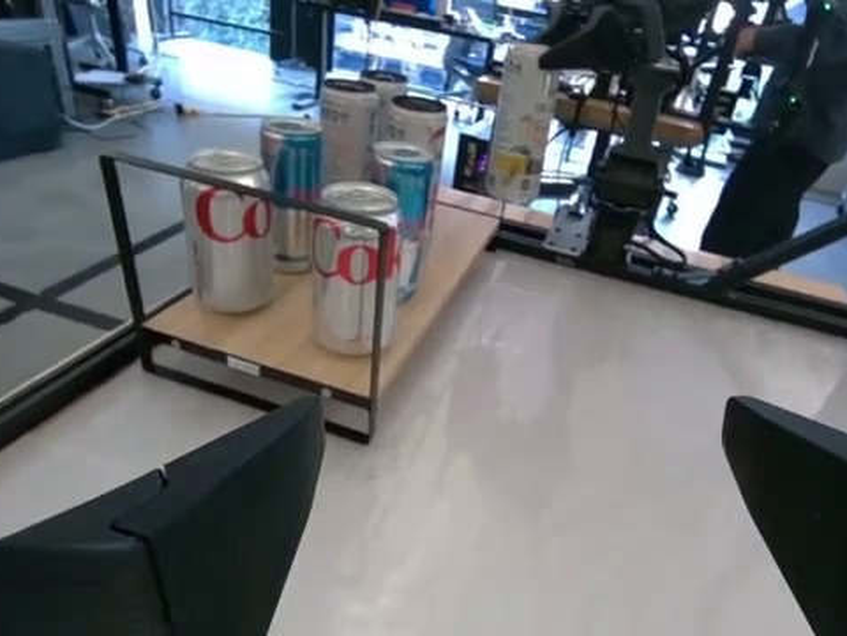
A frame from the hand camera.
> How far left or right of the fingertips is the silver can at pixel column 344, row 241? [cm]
9.9 to the left
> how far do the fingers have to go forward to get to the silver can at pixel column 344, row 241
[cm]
29.1
